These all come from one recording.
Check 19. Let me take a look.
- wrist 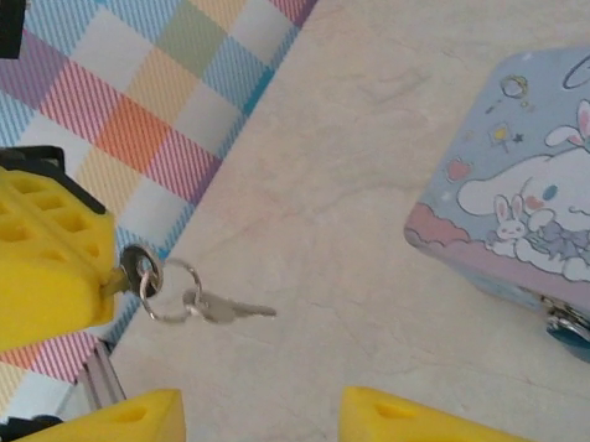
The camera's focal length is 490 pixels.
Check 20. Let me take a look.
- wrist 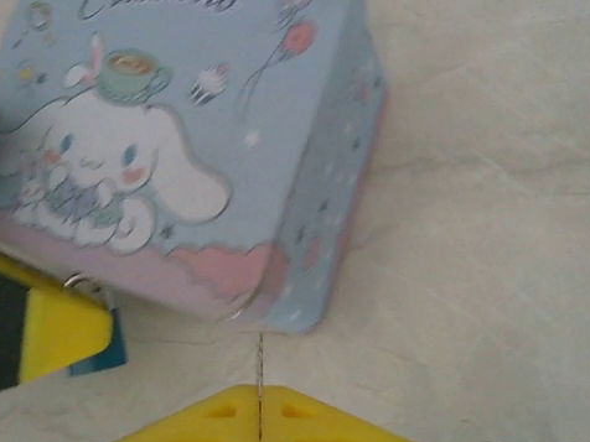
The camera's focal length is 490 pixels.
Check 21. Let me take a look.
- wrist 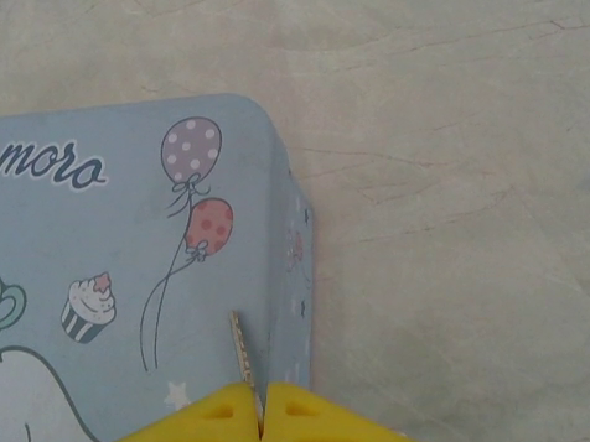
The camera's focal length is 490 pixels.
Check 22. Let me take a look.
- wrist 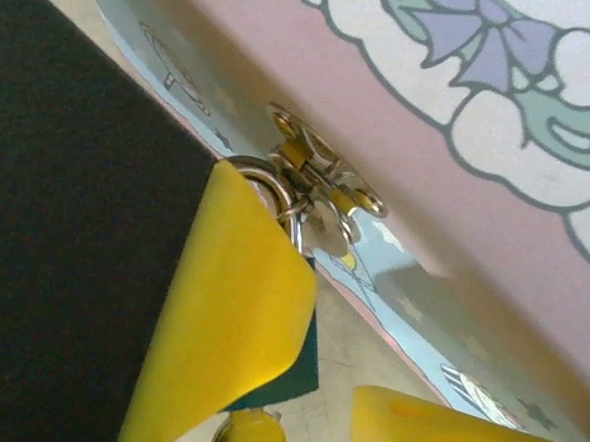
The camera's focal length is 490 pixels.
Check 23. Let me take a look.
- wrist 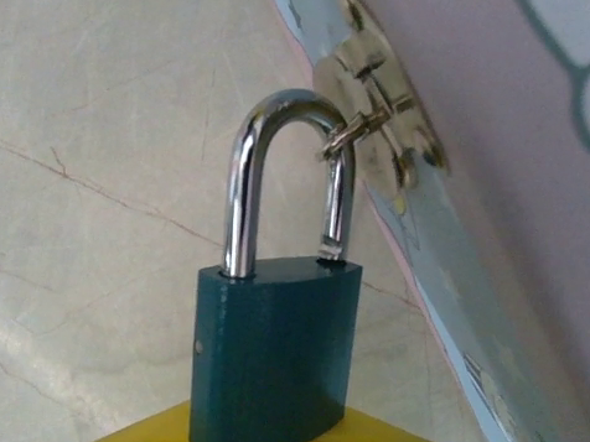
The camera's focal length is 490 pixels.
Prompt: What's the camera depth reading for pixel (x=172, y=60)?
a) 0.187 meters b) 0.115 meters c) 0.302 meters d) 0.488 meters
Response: b

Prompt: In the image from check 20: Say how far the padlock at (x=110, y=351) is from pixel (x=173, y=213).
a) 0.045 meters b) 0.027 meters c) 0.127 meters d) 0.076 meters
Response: d

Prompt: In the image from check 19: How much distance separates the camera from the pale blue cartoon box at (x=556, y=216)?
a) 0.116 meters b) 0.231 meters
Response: b

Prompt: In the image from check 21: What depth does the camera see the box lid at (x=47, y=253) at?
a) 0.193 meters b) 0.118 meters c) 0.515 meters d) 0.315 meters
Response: b

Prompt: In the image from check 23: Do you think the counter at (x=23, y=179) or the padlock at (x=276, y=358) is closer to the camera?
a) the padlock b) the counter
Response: a

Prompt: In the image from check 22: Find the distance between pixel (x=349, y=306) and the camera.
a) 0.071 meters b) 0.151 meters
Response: b

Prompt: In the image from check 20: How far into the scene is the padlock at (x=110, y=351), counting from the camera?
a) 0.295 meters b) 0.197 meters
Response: b

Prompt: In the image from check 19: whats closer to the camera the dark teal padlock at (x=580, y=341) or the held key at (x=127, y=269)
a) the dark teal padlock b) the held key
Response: b

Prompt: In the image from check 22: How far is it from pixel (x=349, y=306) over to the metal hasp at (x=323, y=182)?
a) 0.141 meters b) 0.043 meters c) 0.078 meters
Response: c

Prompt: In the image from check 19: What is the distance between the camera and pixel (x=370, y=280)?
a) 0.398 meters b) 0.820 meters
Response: a

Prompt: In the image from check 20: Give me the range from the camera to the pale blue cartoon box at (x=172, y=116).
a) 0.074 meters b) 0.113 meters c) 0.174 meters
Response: c

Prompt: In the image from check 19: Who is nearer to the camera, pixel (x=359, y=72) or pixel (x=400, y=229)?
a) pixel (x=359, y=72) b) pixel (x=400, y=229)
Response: b

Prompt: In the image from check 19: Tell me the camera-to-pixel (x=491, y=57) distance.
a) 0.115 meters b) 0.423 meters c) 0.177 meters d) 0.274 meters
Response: b

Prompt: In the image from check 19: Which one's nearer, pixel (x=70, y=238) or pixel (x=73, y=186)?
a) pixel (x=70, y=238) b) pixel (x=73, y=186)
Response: a

